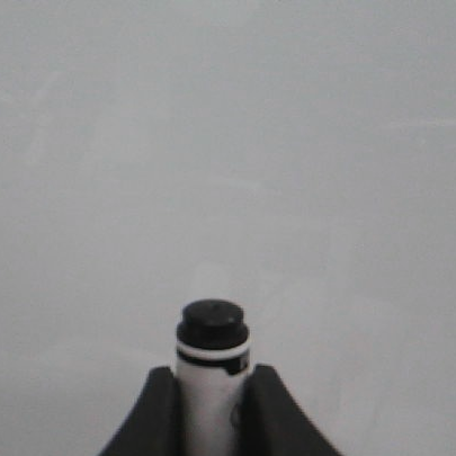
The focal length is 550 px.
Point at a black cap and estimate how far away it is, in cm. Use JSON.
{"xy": [212, 325], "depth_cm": 11.1}
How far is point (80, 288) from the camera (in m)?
0.268
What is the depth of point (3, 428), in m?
0.284
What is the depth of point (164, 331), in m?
0.256
